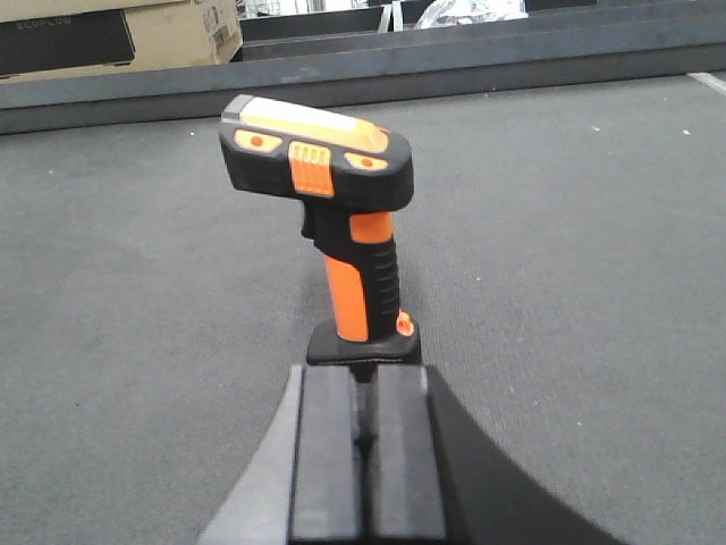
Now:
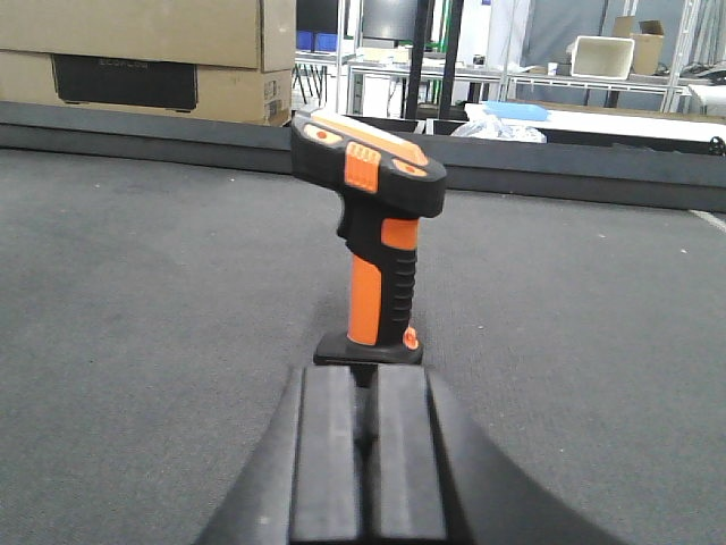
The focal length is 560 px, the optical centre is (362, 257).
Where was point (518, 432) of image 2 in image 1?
[532, 408]
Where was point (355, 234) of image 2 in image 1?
[322, 234]
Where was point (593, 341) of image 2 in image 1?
[600, 273]
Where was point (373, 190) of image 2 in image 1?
[330, 193]
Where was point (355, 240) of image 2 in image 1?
[323, 240]
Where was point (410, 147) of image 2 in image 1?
[363, 129]
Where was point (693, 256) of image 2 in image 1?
[697, 136]
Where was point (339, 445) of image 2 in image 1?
moved
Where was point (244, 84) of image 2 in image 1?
[180, 20]
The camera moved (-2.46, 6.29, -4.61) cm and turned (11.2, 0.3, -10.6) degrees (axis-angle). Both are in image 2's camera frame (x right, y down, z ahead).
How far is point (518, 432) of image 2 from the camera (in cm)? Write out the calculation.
In image 1: (532, 408)
Lens distortion: small
With the camera's turn undone = (532, 408) rotated by (-11.2, -0.3, 10.6) degrees = (499, 565)
Shift in y = 565 − 432 = 133 px
Pixels from centre = 565 − 257 = 308 px
Depth = (focal length × move down − pixels from centre × move ahead) ÷ shift = (560 × 6.29 − 308 × (-4.61)) ÷ 133 = (3522.4 − (-1419.88)) ÷ 133 = 4942.28 ÷ 133 = 37.2 cm
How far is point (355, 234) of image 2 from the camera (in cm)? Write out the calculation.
In image 1: (322, 234)
Lens distortion: small
With the camera's turn undone = (322, 234) rotated by (-11.2, -0.3, 10.6) degrees = (313, 336)
Shift in y = 336 − 234 = 102 px
Pixels from centre = 336 − 257 = 79 px
Depth = (focal length × move down − pixels from centre × move ahead) ÷ shift = (560 × 6.29 − 79 × (-4.61)) ÷ 102 = (3522.4 − (-364.19)) ÷ 102 = 3886.59 ÷ 102 = 38.1 cm
